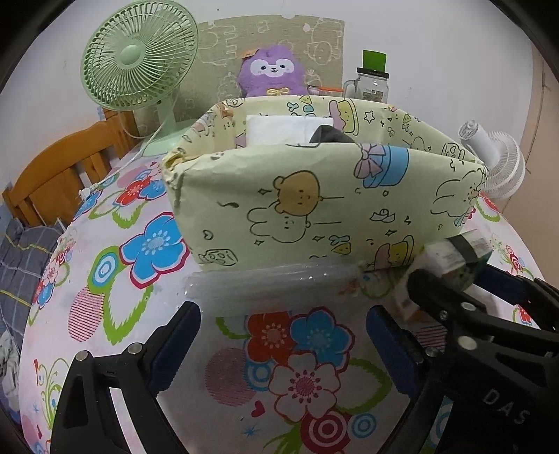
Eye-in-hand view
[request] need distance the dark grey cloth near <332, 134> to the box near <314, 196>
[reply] 76 millimeters
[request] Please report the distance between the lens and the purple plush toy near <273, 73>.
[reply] 333 millimeters
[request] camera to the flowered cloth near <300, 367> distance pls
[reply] 114 millimeters
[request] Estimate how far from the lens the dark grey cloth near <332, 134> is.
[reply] 137 millimeters
